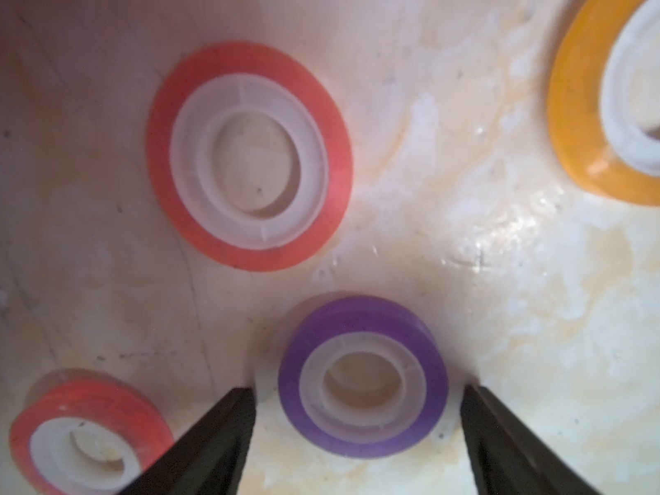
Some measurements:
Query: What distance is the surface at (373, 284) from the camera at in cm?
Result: 8.4
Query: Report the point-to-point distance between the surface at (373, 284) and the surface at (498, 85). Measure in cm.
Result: 5.9
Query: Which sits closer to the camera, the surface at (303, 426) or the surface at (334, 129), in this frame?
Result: surface at (334, 129)
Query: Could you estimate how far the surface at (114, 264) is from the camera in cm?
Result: 9.2
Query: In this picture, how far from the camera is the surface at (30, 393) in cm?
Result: 11.3
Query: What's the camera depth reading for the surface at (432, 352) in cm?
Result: 8.4
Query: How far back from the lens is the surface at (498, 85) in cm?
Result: 6.5
